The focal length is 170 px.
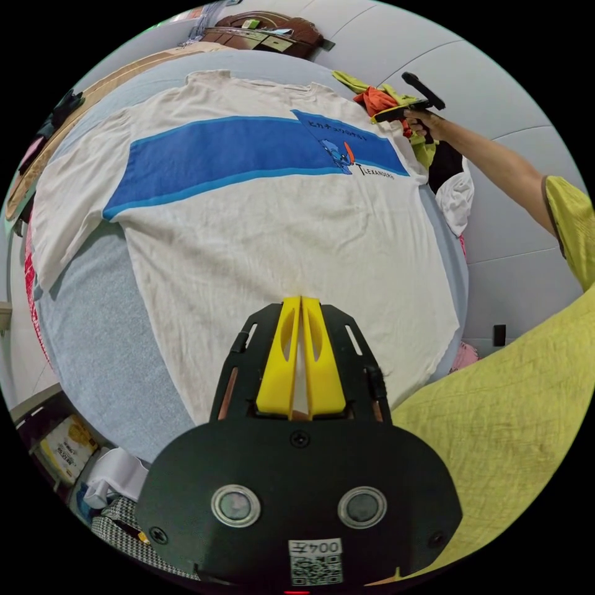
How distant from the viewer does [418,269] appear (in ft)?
0.99

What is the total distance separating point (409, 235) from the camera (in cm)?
30.0

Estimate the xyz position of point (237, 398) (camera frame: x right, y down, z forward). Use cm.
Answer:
(-2.5, 3.8, 6.1)

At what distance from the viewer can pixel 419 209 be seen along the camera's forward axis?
0.34m

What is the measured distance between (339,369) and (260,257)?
13.6cm

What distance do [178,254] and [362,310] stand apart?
0.22 m

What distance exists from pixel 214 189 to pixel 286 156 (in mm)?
116

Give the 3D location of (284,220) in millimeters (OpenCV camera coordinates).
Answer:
(-18, -92, 185)

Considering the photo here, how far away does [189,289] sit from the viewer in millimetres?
140

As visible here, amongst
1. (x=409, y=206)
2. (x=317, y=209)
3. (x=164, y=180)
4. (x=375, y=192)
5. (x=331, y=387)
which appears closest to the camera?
(x=331, y=387)

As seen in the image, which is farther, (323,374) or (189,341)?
(189,341)

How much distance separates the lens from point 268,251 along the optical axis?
175 mm

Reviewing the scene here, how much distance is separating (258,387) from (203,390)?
4.46 inches

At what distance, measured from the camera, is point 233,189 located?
0.530ft

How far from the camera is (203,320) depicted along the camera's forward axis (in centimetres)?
14.5

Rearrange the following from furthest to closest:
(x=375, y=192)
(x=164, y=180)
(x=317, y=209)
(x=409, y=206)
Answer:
(x=409, y=206) > (x=375, y=192) > (x=317, y=209) > (x=164, y=180)

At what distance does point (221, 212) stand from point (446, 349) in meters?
0.56

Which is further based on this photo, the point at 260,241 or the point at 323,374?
the point at 260,241

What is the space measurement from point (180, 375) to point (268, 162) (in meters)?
0.26

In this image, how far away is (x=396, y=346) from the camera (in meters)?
0.26

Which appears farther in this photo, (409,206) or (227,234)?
(409,206)

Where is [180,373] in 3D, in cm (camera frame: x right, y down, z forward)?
(-11.0, 6.5, 13.0)

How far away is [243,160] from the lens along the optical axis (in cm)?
16.7
